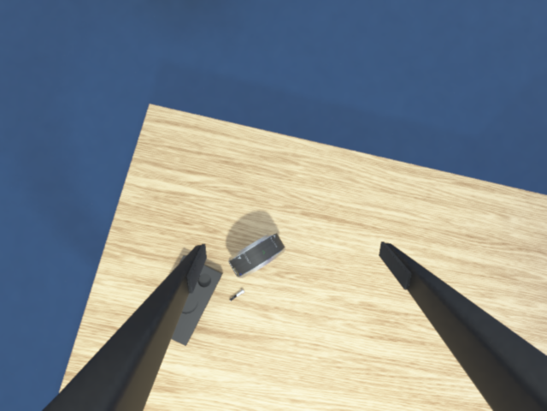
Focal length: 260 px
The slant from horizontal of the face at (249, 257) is 18 deg.
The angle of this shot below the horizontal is 78 deg.
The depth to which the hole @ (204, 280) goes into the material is 10 millimeters.
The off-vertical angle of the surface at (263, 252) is 80 deg.
